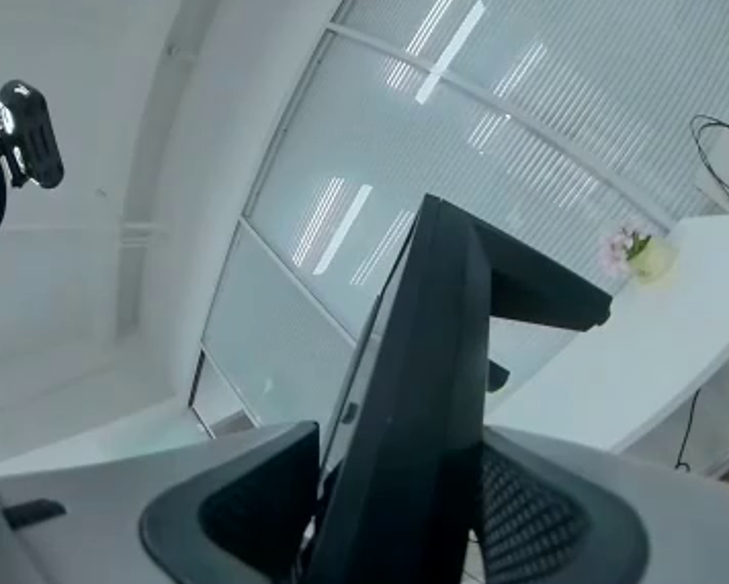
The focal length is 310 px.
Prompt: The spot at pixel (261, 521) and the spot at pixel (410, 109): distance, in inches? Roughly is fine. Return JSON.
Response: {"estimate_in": 47}

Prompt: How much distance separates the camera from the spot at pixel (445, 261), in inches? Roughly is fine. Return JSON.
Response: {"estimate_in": 5}

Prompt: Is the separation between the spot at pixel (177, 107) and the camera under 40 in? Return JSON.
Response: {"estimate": false}

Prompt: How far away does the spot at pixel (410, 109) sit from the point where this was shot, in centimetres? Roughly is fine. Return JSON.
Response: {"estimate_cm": 100}

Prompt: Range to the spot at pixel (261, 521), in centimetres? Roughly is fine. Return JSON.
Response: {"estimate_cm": 8}

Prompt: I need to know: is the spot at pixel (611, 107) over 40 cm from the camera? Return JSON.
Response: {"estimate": true}

